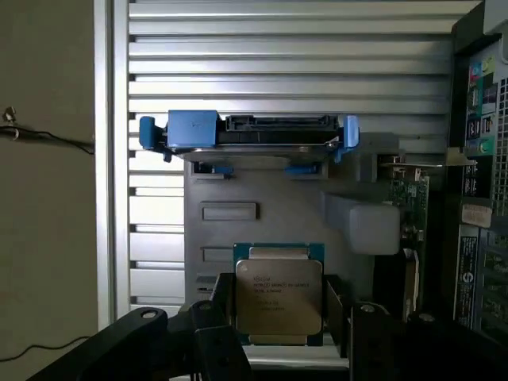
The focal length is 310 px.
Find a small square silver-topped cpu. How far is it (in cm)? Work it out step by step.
Pixel: (279, 298)
Edge pixels: (279, 259), (279, 334)
Span in the image = 334 - 259 = 75 px
Actual span ≈ 3.2 cm
Distance from the camera = focal length * actual span / span in the image = 310 * 3.2 / 75 = 13.2 cm
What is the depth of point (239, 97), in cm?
31.9
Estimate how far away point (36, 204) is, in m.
1.185
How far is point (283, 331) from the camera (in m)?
0.136
